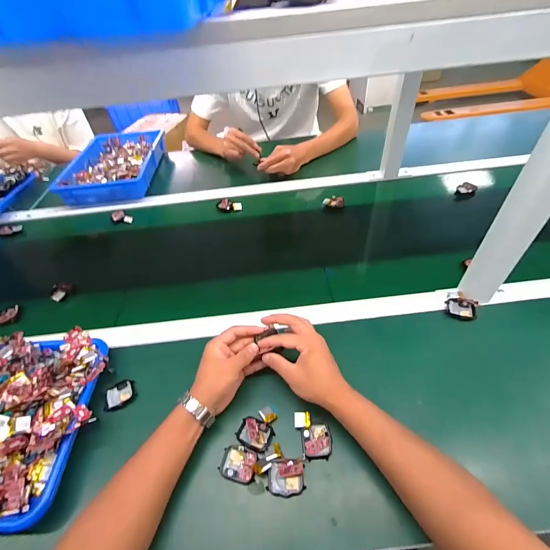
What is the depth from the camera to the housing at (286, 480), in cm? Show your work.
Edges: (286, 459), (286, 497)
True span parallel to the image plane ≈ 4.8 cm
Span in pixels = 497 - 459 = 38 px
Focal length ≈ 310 px
Depth = focal length · true span / span in pixels = 310 · 4.8 / 38 = 39.2 cm
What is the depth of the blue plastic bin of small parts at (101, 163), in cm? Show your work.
Edges: (58, 177), (158, 166)
True span parallel to the image plane ≈ 31.5 cm
Span in pixels = √((158 - 58)² + (177 - 166)²) = 101 px
Depth = focal length · true span / span in pixels = 310 · 31.5 / 101 = 96.7 cm
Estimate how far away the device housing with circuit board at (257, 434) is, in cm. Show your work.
Edges: (239, 426), (270, 441)
True span parallel to the image plane ≈ 4.7 cm
Span in pixels = √((270 - 239)² + (441 - 426)²) = 34 px
Depth = focal length · true span / span in pixels = 310 · 4.7 / 34 = 42.9 cm
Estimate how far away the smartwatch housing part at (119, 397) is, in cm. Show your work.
Edges: (105, 402), (134, 388)
True span parallel to the image plane ≈ 5.1 cm
Span in pixels = √((134 - 105)² + (402 - 388)²) = 32 px
Depth = focal length · true span / span in pixels = 310 · 5.1 / 32 = 49.4 cm
